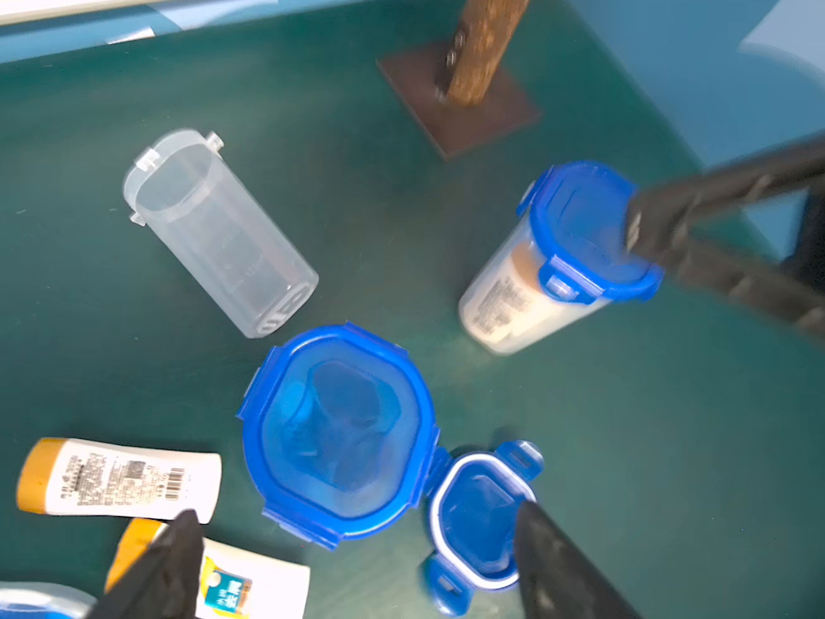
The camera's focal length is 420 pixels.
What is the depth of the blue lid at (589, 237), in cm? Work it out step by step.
True size ≈ 8.0 cm
Opposite edges: (565, 165), (609, 298)
Size in the image = √((609 - 565)² + (298 - 165)²) = 140 px
Depth = focal length × true size / size in the image = 420 × 8.0 / 140 = 24.0 cm
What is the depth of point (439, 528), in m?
0.302
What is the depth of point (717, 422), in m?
0.373
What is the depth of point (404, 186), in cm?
41.3
